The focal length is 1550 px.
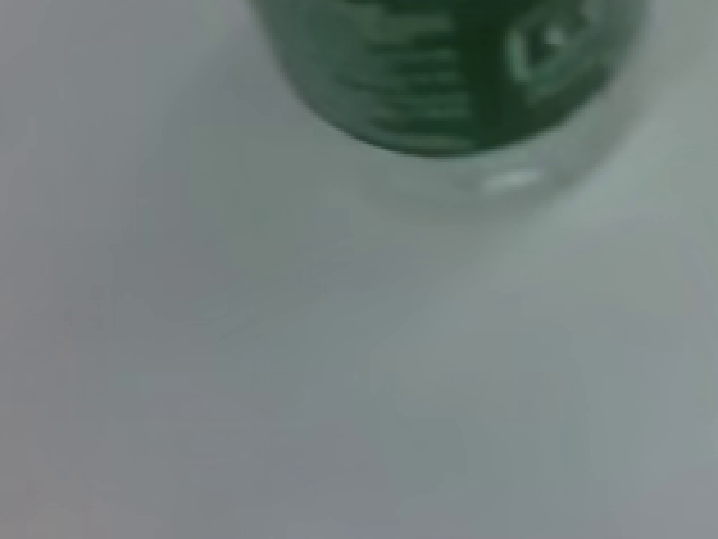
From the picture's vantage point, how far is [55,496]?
251 mm

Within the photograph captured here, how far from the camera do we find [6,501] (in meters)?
0.25

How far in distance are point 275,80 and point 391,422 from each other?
63 mm

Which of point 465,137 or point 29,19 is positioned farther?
point 29,19

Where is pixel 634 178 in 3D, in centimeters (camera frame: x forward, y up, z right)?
(25.1, 1.5, 4.5)

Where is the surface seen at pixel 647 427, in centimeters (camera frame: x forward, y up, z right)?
(23.8, -2.4, 4.4)

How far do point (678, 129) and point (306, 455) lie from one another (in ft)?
0.26

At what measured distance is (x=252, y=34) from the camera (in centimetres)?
27.1

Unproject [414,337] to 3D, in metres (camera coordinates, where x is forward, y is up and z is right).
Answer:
(0.249, -0.011, 0.009)

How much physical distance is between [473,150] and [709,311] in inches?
1.84

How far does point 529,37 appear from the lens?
0.667ft

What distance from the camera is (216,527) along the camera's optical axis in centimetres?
24.5

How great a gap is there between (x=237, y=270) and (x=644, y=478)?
0.07 m

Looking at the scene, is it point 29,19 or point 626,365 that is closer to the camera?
point 626,365

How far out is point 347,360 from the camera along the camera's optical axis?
25.0 cm

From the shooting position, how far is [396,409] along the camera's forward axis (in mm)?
246

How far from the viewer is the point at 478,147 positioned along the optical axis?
23.0 cm

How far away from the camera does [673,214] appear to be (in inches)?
9.77

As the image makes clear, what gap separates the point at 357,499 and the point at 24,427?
0.180ft

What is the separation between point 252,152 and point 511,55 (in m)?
0.07
